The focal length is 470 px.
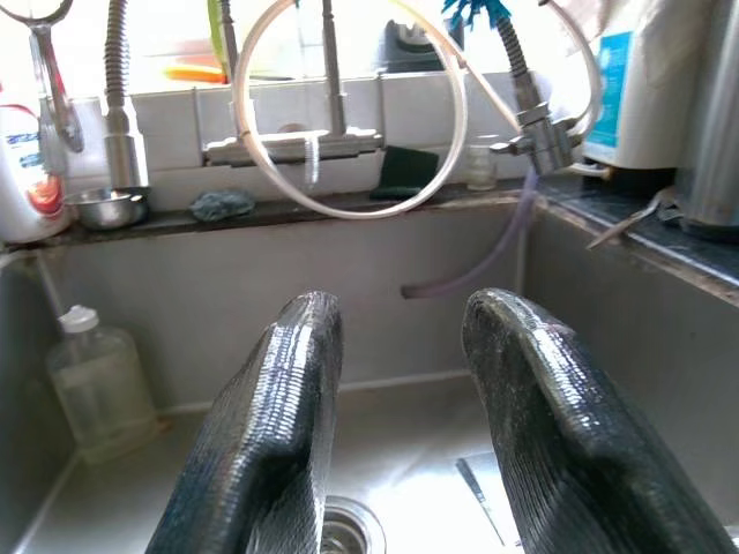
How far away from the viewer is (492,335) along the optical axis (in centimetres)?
8.6

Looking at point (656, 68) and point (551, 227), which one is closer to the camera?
point (656, 68)

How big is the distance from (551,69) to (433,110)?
13.8 cm

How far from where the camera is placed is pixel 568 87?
492 mm

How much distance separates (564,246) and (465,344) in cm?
37.7

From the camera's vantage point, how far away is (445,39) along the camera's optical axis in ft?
1.44

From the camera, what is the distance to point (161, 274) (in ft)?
1.62

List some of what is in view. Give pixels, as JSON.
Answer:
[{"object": "basin", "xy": [381, 347]}]

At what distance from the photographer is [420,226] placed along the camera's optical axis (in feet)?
1.67

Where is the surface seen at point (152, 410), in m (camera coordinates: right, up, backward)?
(-0.248, -0.152, -0.512)

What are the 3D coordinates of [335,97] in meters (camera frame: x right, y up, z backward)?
(-0.039, 0.181, -0.467)

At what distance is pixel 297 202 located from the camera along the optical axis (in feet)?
1.65

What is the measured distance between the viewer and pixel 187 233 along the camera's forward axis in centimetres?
47.6

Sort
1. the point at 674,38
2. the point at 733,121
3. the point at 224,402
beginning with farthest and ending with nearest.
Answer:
the point at 674,38, the point at 733,121, the point at 224,402

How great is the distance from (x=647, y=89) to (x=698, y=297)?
203 mm

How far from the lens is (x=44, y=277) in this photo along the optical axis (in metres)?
0.46

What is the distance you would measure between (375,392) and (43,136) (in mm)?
449

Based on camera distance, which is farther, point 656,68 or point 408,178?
point 408,178
